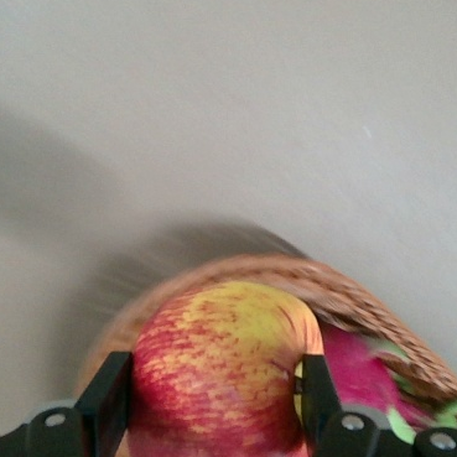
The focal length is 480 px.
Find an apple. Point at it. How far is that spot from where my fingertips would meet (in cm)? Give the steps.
Where the fingertips would meet: at (216, 396), depth ≈ 16.4 cm
Apple: at (213, 431), depth ≈ 13.0 cm
Ahead = object depth - fingertip depth = 13.0 - 16.4 = -3.4 cm
Right of the fingertips ≈ 0.1 cm
Down from the fingertips ≈ -0.3 cm
Straight-line distance = sqrt(ahead^2 + right^2 + down^2) = sqrt((-3.4)^2 + 0.1^2 + (-0.3)^2) = 3.4 cm
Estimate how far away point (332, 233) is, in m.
0.391
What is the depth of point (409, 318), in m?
0.426
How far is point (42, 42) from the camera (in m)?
0.317
